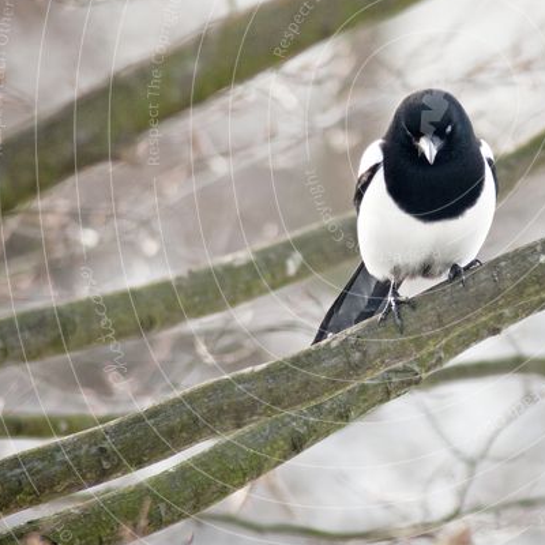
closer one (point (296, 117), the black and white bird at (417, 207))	The black and white bird at (417, 207)
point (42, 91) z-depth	155.8 cm
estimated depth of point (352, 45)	159.0 cm
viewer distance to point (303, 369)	124.2 cm
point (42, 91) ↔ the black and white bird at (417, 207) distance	37.8 cm
